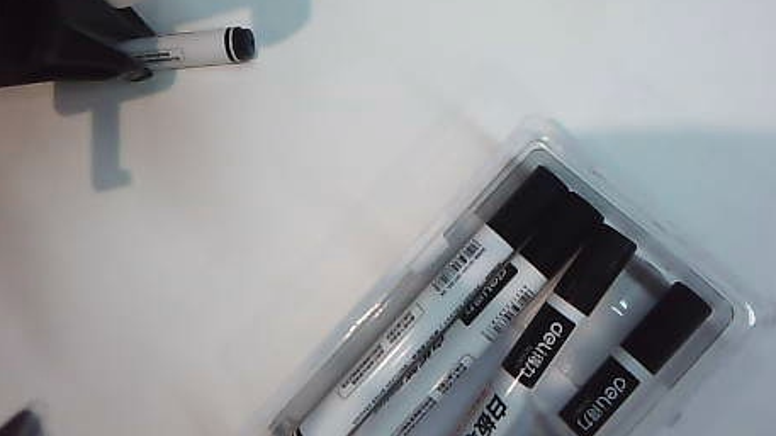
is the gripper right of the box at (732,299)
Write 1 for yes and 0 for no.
0
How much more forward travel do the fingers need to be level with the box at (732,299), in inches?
5.6 in.
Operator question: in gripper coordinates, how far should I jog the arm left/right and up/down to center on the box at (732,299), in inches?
Right by 5.5 in, down by 4.8 in.
